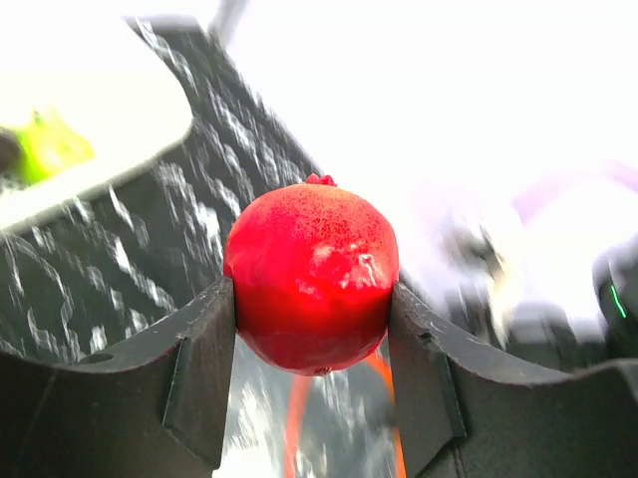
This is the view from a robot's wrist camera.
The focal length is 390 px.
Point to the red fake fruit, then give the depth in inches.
(312, 274), 5in

